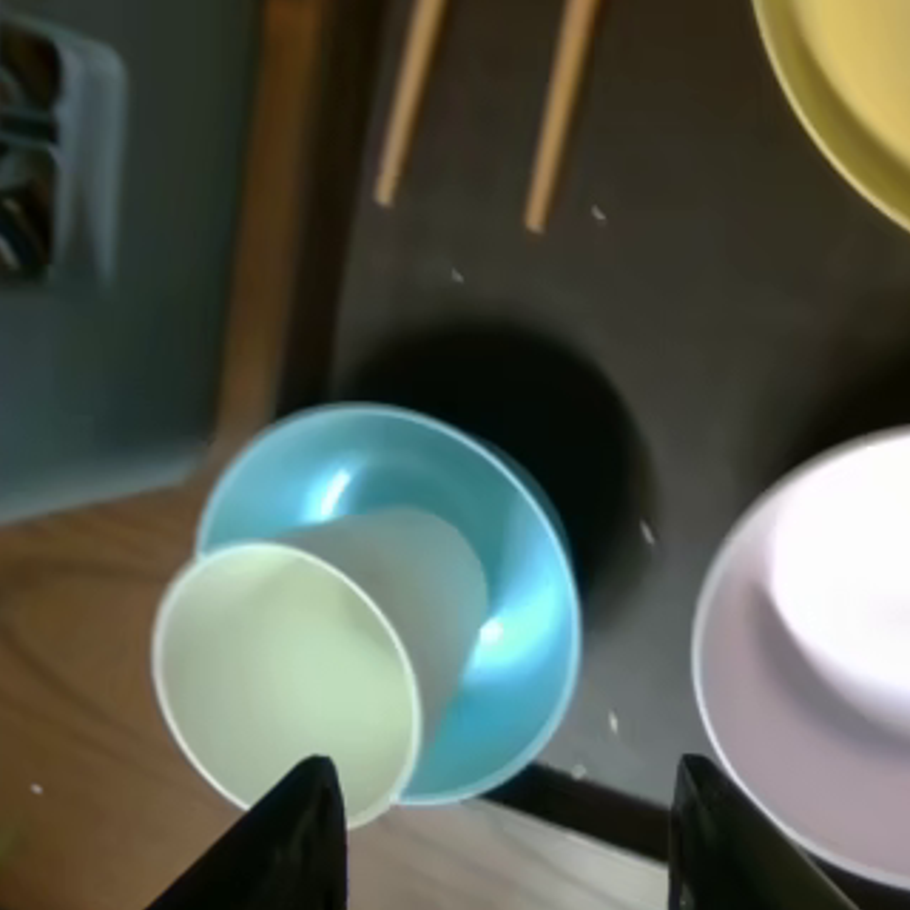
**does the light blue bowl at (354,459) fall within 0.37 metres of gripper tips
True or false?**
true

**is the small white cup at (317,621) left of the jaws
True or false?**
true

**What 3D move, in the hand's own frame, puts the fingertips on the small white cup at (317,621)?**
left: 0.051 metres, then down: 0.067 metres, then forward: 0.149 metres

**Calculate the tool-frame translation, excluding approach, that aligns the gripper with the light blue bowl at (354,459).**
left: 0.047 metres, then down: 0.040 metres

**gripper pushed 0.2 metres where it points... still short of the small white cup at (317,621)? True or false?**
false

